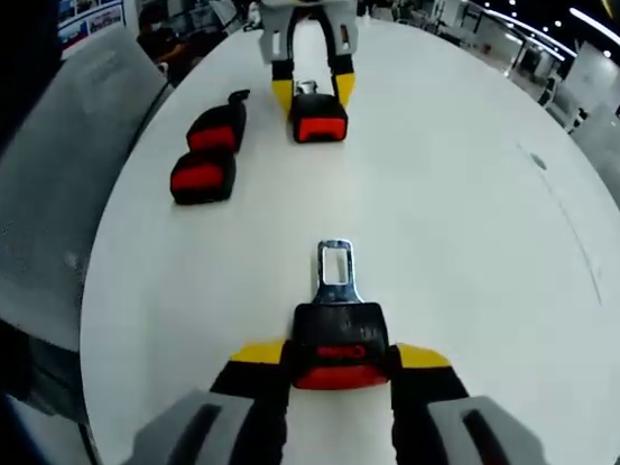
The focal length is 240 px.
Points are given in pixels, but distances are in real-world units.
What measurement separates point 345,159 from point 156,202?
0.18 meters

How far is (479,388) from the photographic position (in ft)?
0.34

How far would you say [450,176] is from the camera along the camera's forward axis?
0.20 m

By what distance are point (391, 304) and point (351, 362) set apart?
5.6 cm

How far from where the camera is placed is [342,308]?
0.392ft

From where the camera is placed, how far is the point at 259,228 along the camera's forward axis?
169mm

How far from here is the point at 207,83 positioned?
1.067 feet

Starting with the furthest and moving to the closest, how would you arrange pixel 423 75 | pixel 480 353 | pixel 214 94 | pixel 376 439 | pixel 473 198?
pixel 423 75 > pixel 214 94 > pixel 473 198 > pixel 480 353 > pixel 376 439

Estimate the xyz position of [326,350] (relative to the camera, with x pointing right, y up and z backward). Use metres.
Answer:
(0.007, -0.055, -0.102)

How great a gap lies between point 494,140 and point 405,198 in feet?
0.80

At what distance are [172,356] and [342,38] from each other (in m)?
0.30

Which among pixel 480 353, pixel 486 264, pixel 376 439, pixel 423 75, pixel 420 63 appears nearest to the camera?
pixel 376 439

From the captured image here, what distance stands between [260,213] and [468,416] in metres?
0.17

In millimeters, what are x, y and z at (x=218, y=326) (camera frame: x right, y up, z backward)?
(-58, -57, -131)

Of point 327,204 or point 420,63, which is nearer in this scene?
point 327,204

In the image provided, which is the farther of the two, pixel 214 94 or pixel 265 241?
pixel 214 94

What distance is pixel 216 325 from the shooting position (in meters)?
0.13

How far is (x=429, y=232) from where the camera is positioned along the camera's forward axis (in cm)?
16.9

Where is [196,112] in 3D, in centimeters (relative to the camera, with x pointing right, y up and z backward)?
(-15.6, 16.2, -26.6)

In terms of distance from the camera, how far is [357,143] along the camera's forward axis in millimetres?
223

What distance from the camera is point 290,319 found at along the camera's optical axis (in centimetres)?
13.5

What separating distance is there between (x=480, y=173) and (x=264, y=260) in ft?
0.81
